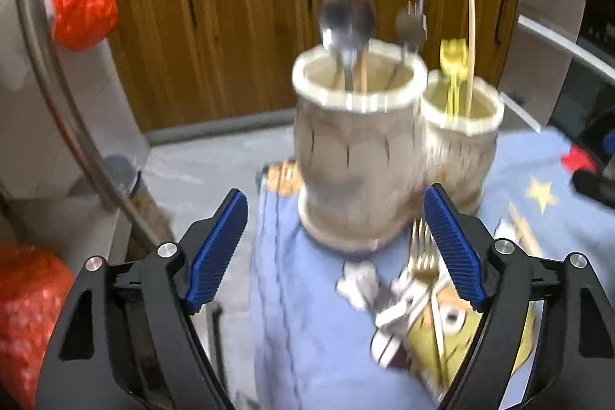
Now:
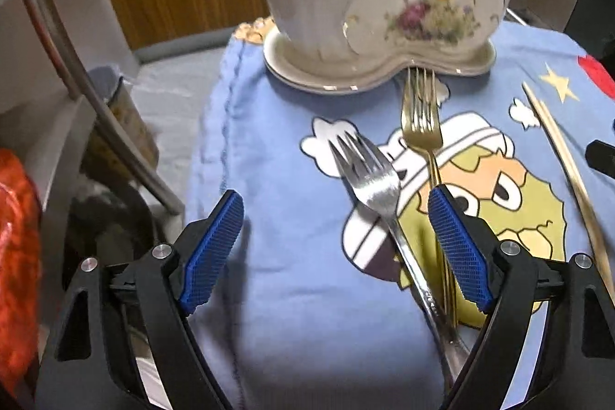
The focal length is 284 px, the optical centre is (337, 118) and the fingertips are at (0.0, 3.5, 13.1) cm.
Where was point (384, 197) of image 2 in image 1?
[397, 322]
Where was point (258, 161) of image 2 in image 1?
[306, 300]
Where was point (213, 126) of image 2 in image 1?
[267, 276]
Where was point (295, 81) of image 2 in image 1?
[327, 239]
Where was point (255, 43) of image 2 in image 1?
[287, 197]
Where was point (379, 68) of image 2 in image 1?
[391, 225]
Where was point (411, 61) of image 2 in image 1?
[416, 214]
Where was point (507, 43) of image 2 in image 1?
[496, 165]
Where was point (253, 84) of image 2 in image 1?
[293, 238]
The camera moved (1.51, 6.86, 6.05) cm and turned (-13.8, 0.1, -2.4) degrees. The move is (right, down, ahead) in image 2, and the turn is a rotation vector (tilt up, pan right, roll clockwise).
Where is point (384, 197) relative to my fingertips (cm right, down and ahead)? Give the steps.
Same point in image 1: (397, 322)
Lens distortion: too large to triangulate
Estimated depth ≈ 13.3 cm
Right of the camera = (x - centre x) * depth / focal length = (384 - 337) * 13.3 / 284 = 2.2 cm
Down from the camera = (y - centre y) * depth / focal length = (197 - 118) * 13.3 / 284 = 3.7 cm
From the fingertips = (right, down, depth) - fingertips = (2.2, 3.7, 13.3) - (0.0, 3.5, 13.1) = (2.2, 0.2, 0.2) cm
Is that point where the fingertips would close? maybe
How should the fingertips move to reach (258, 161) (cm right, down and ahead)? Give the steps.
Same point in image 1: (306, 300)
Lens distortion: too large to triangulate
Estimated depth ≈ 15.7 cm
Right of the camera ≈ -4.5 cm
Down from the camera ≈ 2.5 cm
From the fingertips = (right, down, depth) - fingertips = (-4.5, 2.5, 15.7) - (0.0, 3.5, 13.1) = (-4.5, -1.0, 2.6) cm
Is that point where the fingertips would close? no
